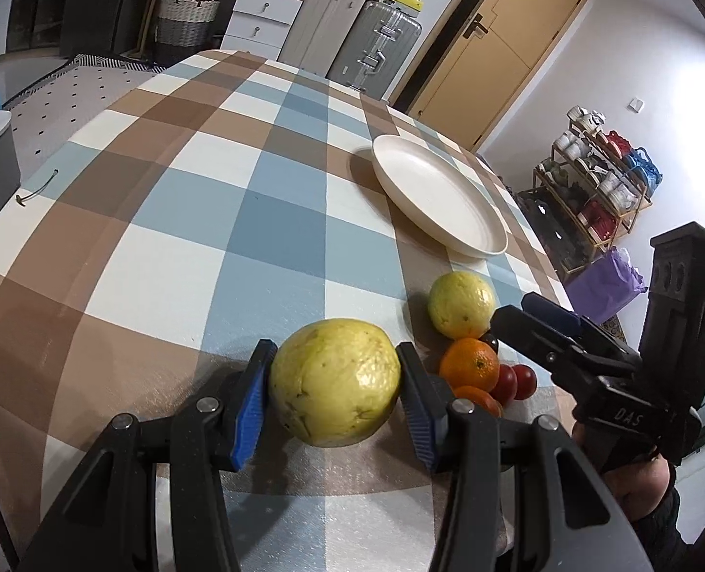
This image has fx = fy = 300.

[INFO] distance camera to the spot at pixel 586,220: 1375 millimetres
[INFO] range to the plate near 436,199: 396 millimetres
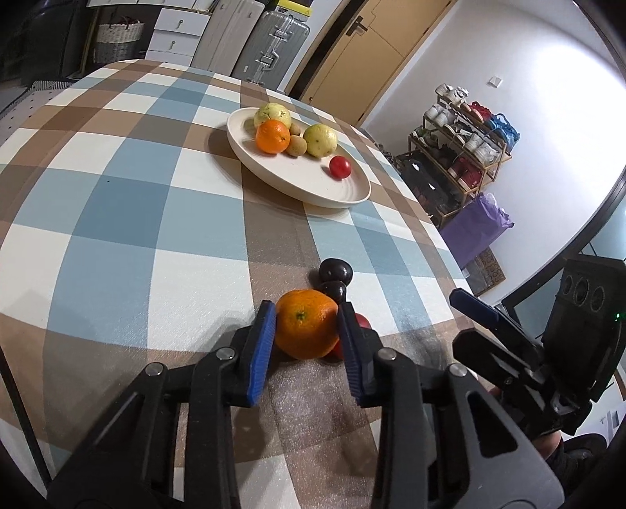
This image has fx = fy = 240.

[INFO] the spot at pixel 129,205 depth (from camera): 160 millimetres
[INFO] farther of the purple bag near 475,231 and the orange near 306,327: the purple bag
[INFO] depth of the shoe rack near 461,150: 1480 millimetres
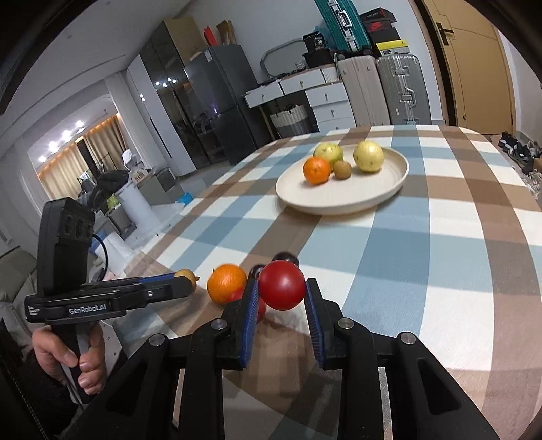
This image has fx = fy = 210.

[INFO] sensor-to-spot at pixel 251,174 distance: 501 millimetres
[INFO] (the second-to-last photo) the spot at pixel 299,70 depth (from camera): 2154 millimetres
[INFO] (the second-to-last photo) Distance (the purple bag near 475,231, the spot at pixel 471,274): 364 millimetres
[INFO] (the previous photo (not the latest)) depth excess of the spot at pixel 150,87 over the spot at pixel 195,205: 98 millimetres
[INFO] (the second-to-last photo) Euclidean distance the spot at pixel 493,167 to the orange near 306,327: 1938 millimetres
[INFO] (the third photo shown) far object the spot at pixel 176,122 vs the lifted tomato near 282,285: the spot at pixel 176,122
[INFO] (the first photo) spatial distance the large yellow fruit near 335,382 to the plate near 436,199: 360 millimetres
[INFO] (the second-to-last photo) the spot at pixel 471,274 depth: 1494 millimetres
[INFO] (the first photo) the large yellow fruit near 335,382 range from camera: 95 millimetres
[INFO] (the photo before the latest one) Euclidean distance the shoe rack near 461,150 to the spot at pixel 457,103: 413 millimetres
